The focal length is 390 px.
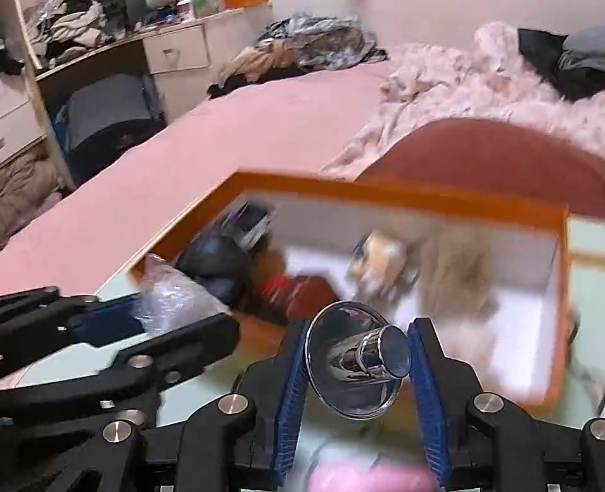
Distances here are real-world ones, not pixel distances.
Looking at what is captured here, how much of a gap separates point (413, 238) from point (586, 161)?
0.663 feet

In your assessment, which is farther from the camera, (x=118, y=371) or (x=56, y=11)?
(x=56, y=11)

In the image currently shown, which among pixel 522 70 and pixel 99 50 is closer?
pixel 522 70

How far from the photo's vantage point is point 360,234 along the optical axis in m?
0.28

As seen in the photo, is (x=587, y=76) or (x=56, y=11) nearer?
(x=587, y=76)

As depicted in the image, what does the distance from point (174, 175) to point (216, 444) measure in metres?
0.88

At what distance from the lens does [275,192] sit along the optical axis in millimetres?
297

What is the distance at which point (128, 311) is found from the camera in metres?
0.15

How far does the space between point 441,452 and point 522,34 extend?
1.10 m

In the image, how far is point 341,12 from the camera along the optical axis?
4.373 feet

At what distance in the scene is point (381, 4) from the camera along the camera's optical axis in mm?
1230

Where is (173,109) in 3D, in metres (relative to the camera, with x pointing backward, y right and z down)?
(-1.546, -0.568, -0.576)

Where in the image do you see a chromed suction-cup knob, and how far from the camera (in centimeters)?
(362, 365), 10.8 centimeters

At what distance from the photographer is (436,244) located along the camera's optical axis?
0.23 metres

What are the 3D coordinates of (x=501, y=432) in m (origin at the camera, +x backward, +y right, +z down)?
(-0.062, 0.037, 0.037)

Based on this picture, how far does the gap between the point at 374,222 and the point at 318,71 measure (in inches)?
50.73

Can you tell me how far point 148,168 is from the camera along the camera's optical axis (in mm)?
941

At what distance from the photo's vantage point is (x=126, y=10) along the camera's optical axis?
1578 mm
